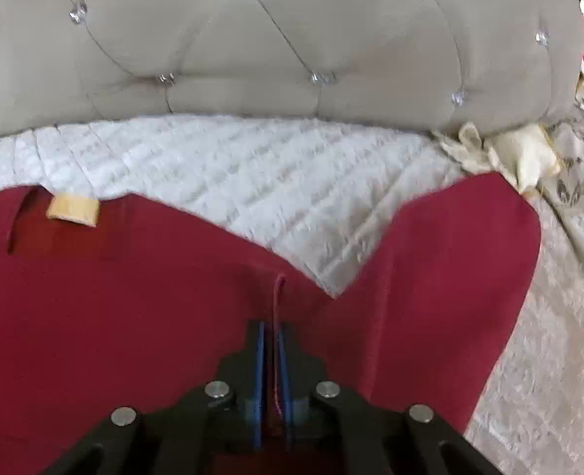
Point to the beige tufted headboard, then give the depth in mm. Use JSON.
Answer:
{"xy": [279, 31], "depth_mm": 213}

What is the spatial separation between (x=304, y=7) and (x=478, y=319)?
257 mm

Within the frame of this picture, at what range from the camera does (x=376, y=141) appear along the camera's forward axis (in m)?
0.274

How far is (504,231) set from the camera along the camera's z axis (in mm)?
191

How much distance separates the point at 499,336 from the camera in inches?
5.23

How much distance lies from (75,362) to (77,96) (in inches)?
11.19

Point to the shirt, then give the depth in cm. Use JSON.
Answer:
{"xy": [59, 335], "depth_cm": 11.5}

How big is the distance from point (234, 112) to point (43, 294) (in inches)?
9.31

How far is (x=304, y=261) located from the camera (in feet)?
0.569

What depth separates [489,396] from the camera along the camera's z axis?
0.427 ft

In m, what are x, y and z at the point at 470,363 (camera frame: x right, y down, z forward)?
(0.089, 0.060, 0.120)

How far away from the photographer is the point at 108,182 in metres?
0.202

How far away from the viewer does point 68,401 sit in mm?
95

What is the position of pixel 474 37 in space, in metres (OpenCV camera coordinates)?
(0.181, -0.194, 0.204)

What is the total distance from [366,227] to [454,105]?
0.204 m

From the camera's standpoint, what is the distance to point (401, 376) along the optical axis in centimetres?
11.6

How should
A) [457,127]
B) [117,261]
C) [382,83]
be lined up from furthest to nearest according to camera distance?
[457,127] → [382,83] → [117,261]

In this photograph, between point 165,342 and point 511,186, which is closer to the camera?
point 165,342

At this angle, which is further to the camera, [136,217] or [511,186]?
[511,186]
